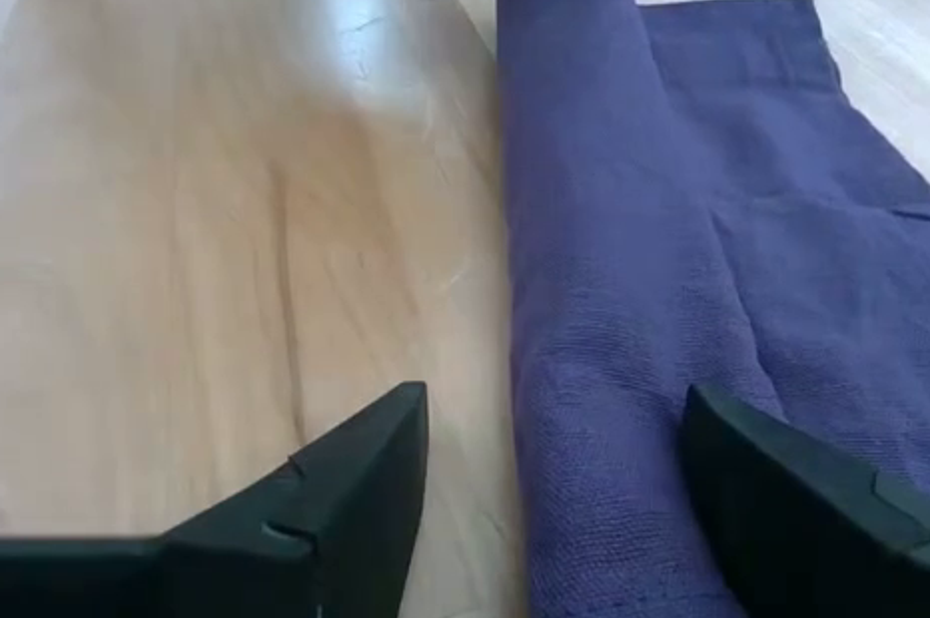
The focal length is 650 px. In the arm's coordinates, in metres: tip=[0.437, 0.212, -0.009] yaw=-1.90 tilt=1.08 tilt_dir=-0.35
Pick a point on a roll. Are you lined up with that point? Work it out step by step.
Roll: at (589, 313)
Spot straight below the gripper: (563, 404)
Gap right in the picture ≈ 0.006 m
Gap up in the picture ≈ 0.018 m
Picture right, in the arm's axes = (cos(yaw), sin(yaw)) = (cos(-1.90), sin(-1.90)) = (-0.323, -0.946)
Picture up, in the arm's axes = (-sin(yaw), cos(yaw)) = (0.946, -0.323)
Move = gap right × picture right + gap up × picture up = 0.006 × (-0.323, -0.946) + 0.018 × (0.946, -0.323) = (0.015, -0.011) m
Goal = tip + move = (0.437, 0.212) + (0.015, -0.011) = (0.452, 0.201) m
Length of the move = √(0.015² + (-0.011)²) = 0.019 m
Lined up (within 0.02 m)? 0.019 < 0.02, so yes
